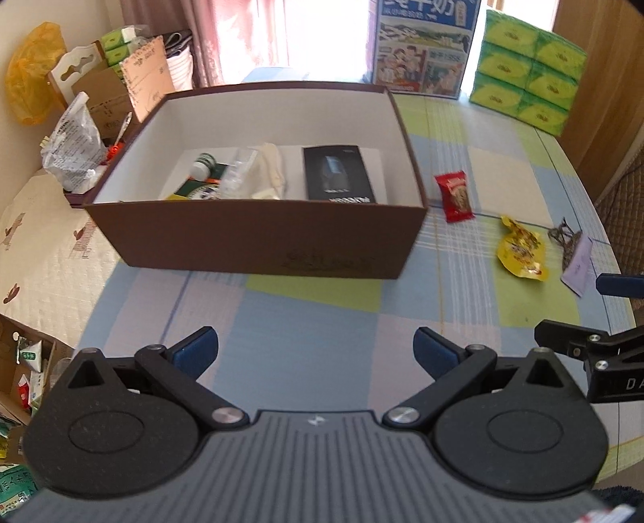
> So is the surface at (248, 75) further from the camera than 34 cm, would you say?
yes
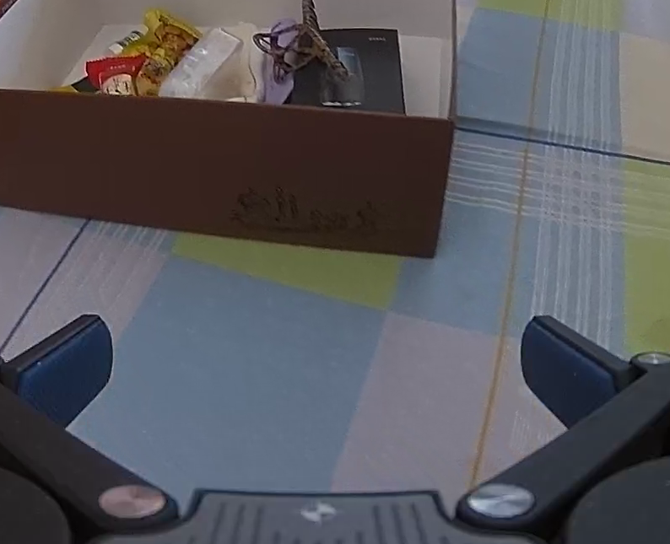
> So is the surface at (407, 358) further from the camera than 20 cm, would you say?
yes
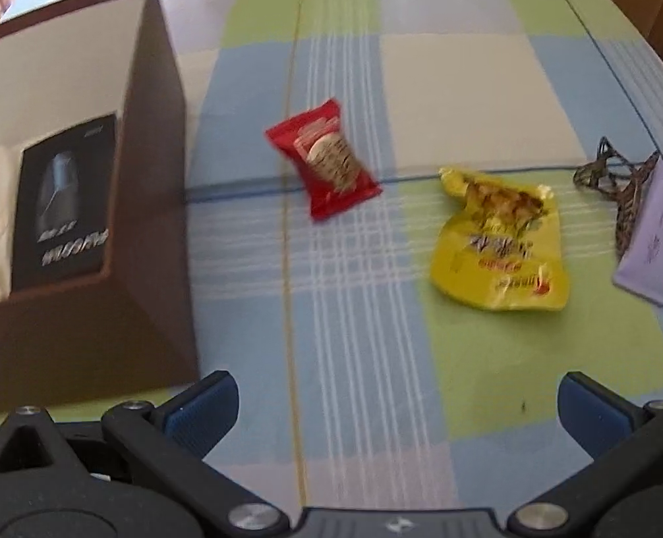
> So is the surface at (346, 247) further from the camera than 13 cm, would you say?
yes
